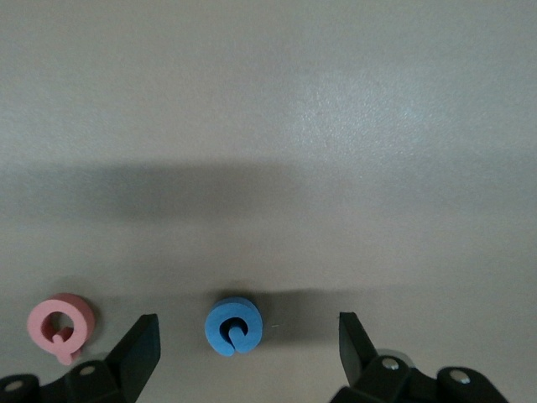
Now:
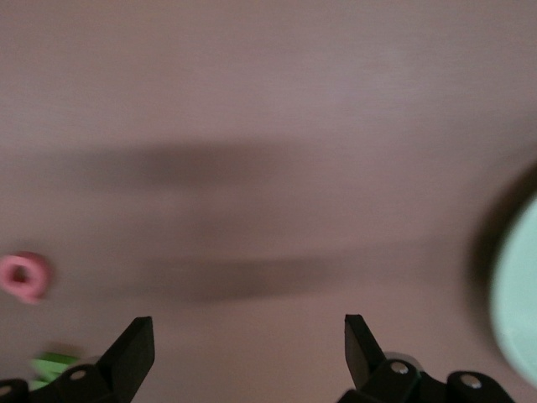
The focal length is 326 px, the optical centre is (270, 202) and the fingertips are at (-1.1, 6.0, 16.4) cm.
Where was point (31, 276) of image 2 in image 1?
[70, 327]
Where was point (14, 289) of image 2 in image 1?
[50, 344]
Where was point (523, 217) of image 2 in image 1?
out of view
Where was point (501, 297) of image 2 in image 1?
out of view
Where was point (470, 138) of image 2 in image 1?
out of view
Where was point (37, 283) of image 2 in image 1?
[76, 336]
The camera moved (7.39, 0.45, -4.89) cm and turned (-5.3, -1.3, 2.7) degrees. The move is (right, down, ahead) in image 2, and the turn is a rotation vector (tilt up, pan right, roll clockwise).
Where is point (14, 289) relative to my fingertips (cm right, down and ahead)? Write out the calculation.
Same point in image 1: (50, 344)
Lens distortion: small
Without the rotation = (50, 344) rotated by (5.3, 1.3, -2.7) degrees = (74, 317)
Disparity in x = 74 − 14 = 60 px
Pixels from centre = 74 − 270 = -196 px
Depth = (focal length × move right − pixels from centre × move ahead) ÷ disparity = (326 × 7.39 − (-196) × (-4.89)) ÷ 60 = (2409.14 − 958.44) ÷ 60 = 1450.7 ÷ 60 = 24.2 cm
Right of the camera ≈ -19.3 cm
Down from the camera ≈ 6.5 cm
Offset = (right, down, depth) − fingertips = (-19.3, 6.5, 24.2) − (-1.1, 6.0, 16.4) = (-18.2, 0.5, 7.8) cm
Would closing now pinch that exact spot? no
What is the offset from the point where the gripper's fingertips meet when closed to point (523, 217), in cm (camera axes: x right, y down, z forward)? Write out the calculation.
Same point in image 1: out of view, so can't triangulate
Depth by eye ≈ 20.2 cm
Right of the camera ≈ 15.9 cm
Down from the camera ≈ 0.9 cm
Offset = (right, down, depth) − fingertips = (15.9, 0.9, 20.2) − (-1.1, 6.0, 16.4) = (17.0, -5.1, 3.8) cm
Would closing now pinch that exact spot? no
